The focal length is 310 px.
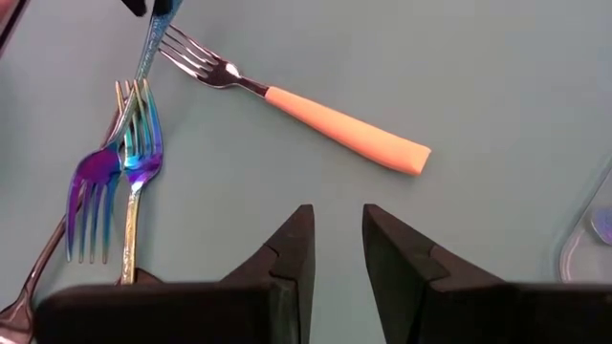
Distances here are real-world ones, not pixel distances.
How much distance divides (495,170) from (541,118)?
5.2 cm

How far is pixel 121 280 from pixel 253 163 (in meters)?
0.101

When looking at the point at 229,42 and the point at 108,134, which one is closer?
the point at 108,134

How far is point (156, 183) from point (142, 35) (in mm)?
126

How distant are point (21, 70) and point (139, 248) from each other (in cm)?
17.8

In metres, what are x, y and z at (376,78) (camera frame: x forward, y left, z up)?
(0.218, -0.050, 0.066)

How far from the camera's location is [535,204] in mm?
182

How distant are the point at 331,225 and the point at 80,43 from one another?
240 millimetres

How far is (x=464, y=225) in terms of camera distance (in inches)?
7.08

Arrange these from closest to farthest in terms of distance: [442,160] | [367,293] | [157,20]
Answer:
[367,293] → [442,160] → [157,20]

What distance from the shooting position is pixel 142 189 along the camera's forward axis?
197 mm

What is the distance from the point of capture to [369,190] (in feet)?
0.622

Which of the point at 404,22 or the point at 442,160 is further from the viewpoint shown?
the point at 404,22

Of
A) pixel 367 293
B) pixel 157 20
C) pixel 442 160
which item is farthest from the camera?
pixel 157 20

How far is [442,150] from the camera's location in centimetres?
19.7

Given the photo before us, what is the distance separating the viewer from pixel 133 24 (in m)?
0.245

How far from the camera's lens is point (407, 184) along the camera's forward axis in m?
0.190

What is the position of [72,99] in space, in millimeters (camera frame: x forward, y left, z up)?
(223, 169, 53)

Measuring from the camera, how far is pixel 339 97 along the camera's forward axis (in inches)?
8.41

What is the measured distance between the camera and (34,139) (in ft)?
0.698

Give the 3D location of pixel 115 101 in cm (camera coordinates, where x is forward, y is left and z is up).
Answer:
(22.0, 13.6, 5.1)

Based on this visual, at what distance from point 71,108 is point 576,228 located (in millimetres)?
336

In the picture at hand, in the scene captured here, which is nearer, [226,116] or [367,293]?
[367,293]
